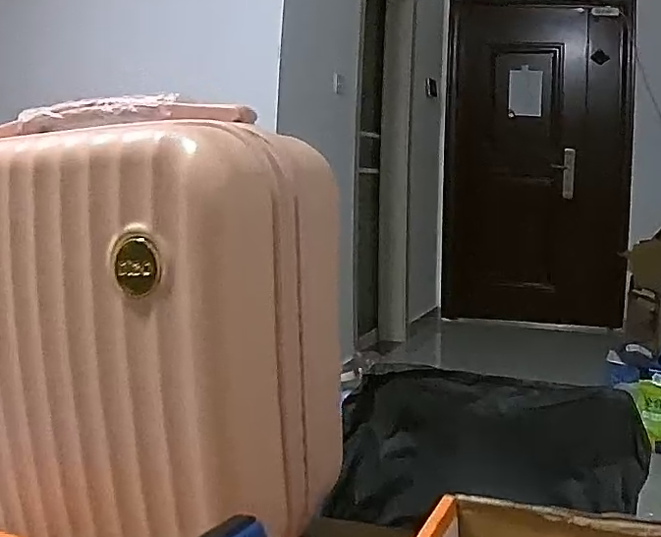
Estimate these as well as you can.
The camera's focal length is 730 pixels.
Determine whether the spot at (323,15) is located at a distance greater than 70 inches from the camera. Format: JSON

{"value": true}

How far is the spot at (206,356) to the spot at (298,269), in inches? Format: JSON

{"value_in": 3.0}

What depth would a depth sensor at the camera report for the spot at (298,269), in inches? Format: JSON

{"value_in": 14.4}

How far back from the lens is the spot at (206,356), in inches? Format: JSON

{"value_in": 12.3}

depth of the spot at (48,288)
[inches] Format: JSON

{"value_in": 13.2}

depth check: the spot at (591,149) beyond the spot at (319,302)? Format: JSON

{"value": true}

Please tell me the depth of the spot at (646,315) as seen from the camera. [inches] Format: JSON

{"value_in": 159.3}

